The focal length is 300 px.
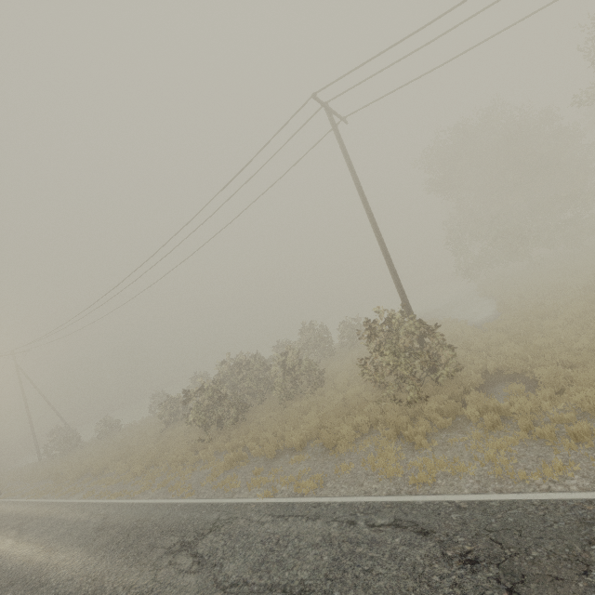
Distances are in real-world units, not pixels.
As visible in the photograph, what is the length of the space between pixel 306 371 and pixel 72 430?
28915 millimetres

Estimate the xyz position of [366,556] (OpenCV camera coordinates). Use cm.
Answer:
(121, 452, 519)

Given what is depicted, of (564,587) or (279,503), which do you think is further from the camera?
(279,503)

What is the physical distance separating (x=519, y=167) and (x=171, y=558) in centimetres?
3188

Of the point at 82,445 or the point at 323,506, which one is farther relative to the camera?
the point at 82,445

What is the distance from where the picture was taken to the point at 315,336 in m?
24.5

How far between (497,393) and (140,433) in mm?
24887

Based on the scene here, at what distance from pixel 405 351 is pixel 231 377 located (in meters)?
13.5

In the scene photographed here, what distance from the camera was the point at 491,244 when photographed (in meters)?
26.2

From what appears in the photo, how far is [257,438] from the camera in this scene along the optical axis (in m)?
13.2

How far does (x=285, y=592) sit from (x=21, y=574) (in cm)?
992

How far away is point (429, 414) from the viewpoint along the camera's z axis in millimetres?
9148

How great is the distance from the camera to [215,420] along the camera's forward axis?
1542cm

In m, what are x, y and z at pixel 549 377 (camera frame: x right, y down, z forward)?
(7.23, 2.30, 8.52)

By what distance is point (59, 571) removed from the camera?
28.0ft

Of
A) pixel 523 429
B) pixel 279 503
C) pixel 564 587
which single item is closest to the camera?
pixel 564 587

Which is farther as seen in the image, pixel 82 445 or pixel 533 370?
pixel 82 445

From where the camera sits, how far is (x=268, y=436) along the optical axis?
12.8m

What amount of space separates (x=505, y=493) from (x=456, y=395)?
5081 millimetres

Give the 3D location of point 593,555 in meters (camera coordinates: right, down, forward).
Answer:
(3.90, 3.40, 3.92)

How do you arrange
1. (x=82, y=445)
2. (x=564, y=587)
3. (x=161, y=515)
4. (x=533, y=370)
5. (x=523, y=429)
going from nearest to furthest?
(x=564, y=587)
(x=523, y=429)
(x=161, y=515)
(x=533, y=370)
(x=82, y=445)

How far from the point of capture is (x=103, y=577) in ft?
24.3

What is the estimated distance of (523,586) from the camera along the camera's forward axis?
12.7 feet
